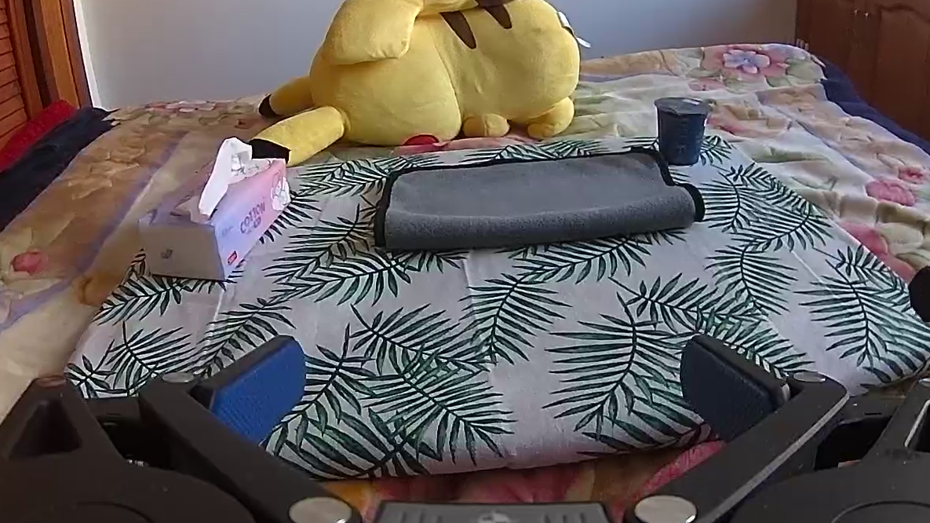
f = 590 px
For the longest reach from an image edge to the pink tissue box at x=217, y=224, should the arm enter from the right or left edge? Answer: Right
From the camera's own point of view, is the pink tissue box at x=217, y=224 toward its left or right? Answer: Left
